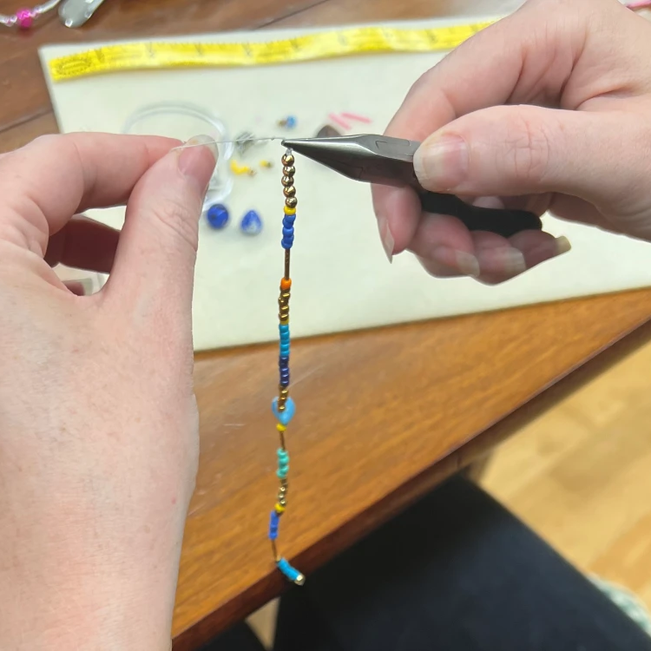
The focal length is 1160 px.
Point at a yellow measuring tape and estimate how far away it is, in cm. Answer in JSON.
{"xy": [258, 50], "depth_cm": 68.5}
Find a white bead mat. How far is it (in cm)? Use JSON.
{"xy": [330, 200], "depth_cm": 61.3}
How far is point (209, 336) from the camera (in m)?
0.541
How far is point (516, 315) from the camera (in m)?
0.556
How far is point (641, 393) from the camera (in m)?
0.936
